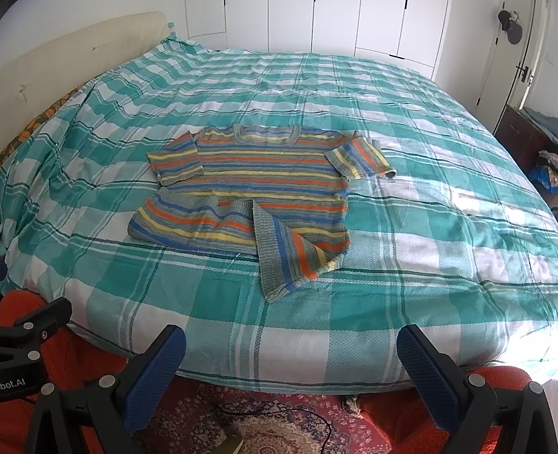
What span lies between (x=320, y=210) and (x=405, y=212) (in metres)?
0.15

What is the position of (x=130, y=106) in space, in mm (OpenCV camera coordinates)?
(-553, -465, 734)

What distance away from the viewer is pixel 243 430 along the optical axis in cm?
51.3

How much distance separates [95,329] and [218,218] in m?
0.26

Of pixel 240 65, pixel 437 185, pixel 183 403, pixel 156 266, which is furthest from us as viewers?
pixel 240 65

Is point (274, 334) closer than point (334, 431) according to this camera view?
Yes

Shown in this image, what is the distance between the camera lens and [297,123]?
630 mm

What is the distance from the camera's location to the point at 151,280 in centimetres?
31.9

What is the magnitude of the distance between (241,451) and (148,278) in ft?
1.84

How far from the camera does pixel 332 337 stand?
0.830 ft

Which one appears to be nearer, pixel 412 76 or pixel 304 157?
pixel 304 157

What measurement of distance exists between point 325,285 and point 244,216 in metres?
0.16

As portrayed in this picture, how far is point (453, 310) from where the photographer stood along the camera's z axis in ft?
0.84

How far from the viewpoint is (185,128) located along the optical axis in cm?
63.8

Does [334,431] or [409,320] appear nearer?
[409,320]

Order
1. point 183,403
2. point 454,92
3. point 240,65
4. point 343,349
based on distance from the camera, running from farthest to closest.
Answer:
point 454,92 > point 240,65 > point 183,403 > point 343,349

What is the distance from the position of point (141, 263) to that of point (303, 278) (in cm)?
24.7

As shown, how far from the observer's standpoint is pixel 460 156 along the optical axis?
54.4cm

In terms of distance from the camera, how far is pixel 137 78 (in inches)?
31.84

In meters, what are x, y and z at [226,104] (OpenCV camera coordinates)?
(-0.174, -0.403, 0.737)

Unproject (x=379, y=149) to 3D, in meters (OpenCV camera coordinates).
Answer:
(0.232, -0.188, 0.536)

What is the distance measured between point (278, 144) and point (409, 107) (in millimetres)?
568

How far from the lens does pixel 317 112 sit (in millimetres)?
672
